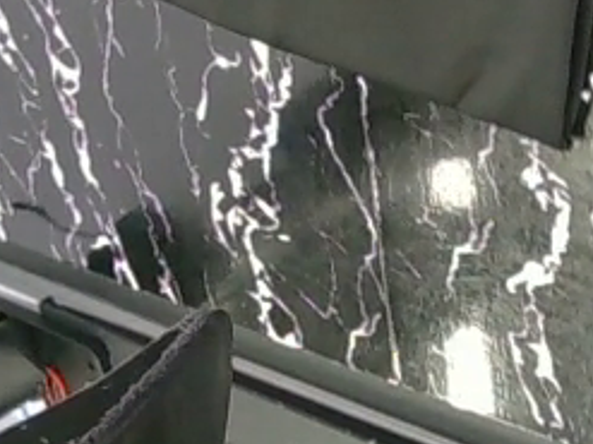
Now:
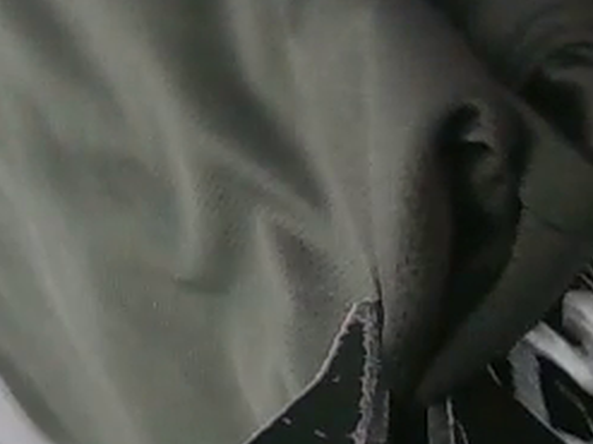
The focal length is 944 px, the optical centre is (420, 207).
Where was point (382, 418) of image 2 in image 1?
on the gripper
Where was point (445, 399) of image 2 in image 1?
on the gripper
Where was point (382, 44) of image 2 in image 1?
out of view
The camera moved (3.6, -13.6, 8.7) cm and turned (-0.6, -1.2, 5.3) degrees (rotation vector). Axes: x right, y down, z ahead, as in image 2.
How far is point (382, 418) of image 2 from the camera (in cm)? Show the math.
Same point in image 1: it moves with the camera, so can't triangulate
Depth by eye ~ 10.0 cm
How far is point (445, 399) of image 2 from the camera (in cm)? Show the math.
Same point in image 1: it moves with the camera, so can't triangulate
Depth by eye ~ 10.6 cm
